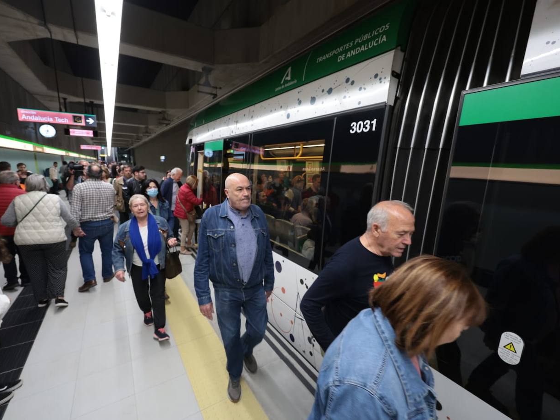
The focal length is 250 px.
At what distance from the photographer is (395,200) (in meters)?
1.48

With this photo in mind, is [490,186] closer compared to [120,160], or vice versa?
[490,186]

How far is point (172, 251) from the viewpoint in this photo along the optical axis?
2781 mm

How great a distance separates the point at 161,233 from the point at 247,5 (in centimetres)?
402

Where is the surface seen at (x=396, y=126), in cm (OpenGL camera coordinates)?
(75, 54, -165)

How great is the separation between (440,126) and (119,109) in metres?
16.7

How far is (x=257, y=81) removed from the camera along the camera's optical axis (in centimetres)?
353

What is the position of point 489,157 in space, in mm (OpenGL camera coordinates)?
(980, 247, -1209)

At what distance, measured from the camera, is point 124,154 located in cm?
4267

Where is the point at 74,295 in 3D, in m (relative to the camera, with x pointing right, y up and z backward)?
(-3.01, -1.24, -3.58)

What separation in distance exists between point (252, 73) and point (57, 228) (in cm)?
355

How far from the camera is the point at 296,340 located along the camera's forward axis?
2.61m

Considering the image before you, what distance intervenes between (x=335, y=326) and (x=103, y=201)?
3.61 metres

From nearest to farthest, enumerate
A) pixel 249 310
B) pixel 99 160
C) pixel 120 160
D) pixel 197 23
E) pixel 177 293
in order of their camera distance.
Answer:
pixel 249 310 < pixel 177 293 < pixel 197 23 < pixel 99 160 < pixel 120 160

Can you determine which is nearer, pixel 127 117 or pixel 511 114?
pixel 511 114

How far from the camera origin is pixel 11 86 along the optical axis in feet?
23.0

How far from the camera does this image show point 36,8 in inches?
139

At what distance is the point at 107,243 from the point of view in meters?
3.88

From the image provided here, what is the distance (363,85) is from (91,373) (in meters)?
3.42

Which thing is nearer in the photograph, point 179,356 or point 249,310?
point 249,310

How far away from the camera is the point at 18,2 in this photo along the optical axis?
334cm

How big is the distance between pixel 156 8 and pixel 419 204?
8.36 metres

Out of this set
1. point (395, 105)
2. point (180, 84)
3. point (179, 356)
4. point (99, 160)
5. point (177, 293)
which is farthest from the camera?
point (99, 160)
